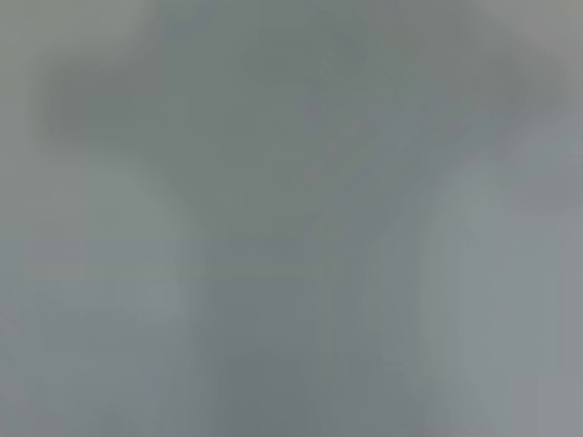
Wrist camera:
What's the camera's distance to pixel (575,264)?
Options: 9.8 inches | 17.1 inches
17.1 inches
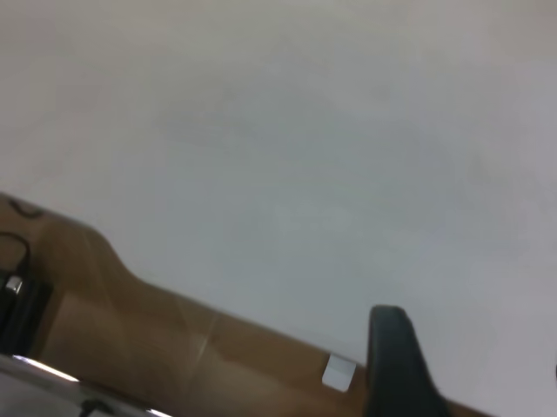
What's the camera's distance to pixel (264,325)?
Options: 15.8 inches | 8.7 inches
15.8 inches
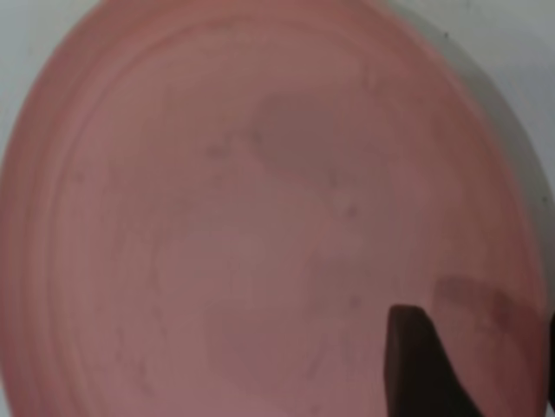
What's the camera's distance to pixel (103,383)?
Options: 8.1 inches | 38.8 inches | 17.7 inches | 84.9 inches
8.1 inches
